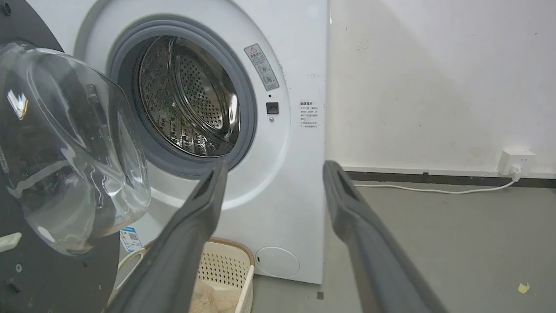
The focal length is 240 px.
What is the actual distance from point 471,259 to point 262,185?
642mm

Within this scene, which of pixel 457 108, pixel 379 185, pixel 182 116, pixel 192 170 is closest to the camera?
pixel 192 170

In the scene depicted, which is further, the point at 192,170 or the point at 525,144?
the point at 525,144

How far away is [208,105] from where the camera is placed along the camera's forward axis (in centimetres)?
86.5

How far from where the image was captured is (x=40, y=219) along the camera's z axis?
9.77 inches

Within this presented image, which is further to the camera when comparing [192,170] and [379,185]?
[379,185]

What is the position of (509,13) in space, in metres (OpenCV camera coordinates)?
(0.705, -0.433, 0.706)

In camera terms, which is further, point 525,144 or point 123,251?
point 525,144

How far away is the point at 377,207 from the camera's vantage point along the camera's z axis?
0.904 metres

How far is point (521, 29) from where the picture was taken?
717mm

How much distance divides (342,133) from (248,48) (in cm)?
66.0

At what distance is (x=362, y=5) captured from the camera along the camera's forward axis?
2.542ft

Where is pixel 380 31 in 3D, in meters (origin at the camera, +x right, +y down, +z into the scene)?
(0.341, -0.416, 0.799)

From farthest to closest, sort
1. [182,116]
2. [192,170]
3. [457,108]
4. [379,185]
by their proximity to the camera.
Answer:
1. [379,185]
2. [457,108]
3. [182,116]
4. [192,170]

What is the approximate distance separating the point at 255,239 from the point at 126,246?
1.471 ft

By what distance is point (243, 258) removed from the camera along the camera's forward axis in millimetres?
578

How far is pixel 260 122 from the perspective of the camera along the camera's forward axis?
461 millimetres

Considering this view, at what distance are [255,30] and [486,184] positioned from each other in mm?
1065

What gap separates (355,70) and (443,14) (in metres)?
0.301

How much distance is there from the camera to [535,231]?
2.397 ft

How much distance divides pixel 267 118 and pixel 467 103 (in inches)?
31.33

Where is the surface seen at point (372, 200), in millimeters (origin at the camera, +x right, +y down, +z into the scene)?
(367, 169, 941)

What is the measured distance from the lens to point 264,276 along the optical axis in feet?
2.199
